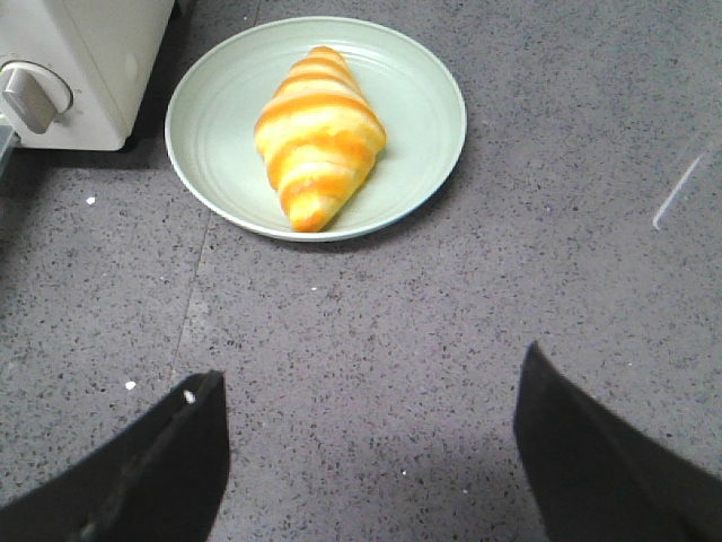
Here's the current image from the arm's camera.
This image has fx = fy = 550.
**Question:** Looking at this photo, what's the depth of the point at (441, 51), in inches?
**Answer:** about 17.4 in

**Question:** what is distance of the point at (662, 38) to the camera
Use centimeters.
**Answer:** about 44.6 cm

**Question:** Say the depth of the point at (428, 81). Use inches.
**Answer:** about 15.5 in

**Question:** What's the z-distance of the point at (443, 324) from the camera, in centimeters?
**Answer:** about 32.0 cm

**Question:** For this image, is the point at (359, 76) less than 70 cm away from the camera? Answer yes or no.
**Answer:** yes

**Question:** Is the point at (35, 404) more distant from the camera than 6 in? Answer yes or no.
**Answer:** yes

